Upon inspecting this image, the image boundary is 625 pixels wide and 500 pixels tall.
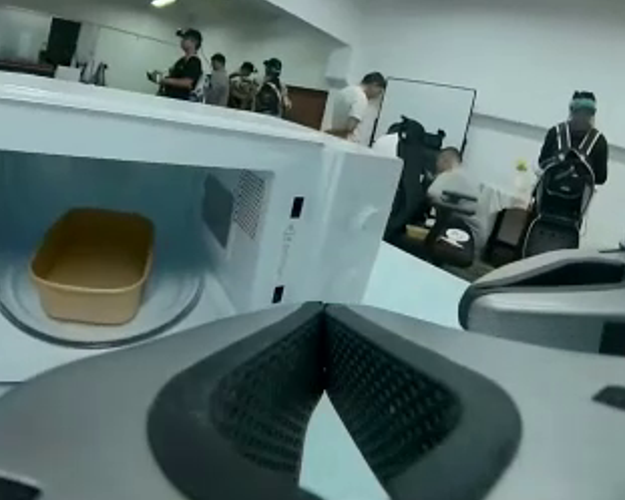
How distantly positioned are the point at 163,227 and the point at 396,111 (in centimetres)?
356.5

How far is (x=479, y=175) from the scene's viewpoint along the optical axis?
119.74 inches

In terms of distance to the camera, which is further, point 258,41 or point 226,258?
point 258,41

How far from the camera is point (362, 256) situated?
346 millimetres

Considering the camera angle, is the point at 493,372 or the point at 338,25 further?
the point at 338,25

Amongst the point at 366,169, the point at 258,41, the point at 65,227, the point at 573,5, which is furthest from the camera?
the point at 258,41

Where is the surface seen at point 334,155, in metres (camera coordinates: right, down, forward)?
(0.020, -0.086, 0.269)

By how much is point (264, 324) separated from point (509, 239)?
334.5cm

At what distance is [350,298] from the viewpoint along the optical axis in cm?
37.6

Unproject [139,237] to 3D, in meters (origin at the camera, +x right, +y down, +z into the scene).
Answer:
(-0.231, -0.007, 0.387)

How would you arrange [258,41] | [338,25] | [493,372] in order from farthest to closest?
[258,41] → [338,25] → [493,372]

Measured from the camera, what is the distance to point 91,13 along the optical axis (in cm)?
287.4

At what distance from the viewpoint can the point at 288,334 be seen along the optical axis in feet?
0.327

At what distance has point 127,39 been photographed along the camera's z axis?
339.4 centimetres

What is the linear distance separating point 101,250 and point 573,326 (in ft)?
1.514

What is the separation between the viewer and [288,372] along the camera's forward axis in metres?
0.101

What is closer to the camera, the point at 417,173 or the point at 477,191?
the point at 417,173

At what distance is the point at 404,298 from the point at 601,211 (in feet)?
11.172

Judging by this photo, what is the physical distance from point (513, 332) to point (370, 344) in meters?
0.075

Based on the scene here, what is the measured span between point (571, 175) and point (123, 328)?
2.030m

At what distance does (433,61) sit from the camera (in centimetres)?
296.3

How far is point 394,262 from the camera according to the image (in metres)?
0.694

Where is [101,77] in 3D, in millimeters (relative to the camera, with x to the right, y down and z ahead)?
(-2932, -2132, 3192)
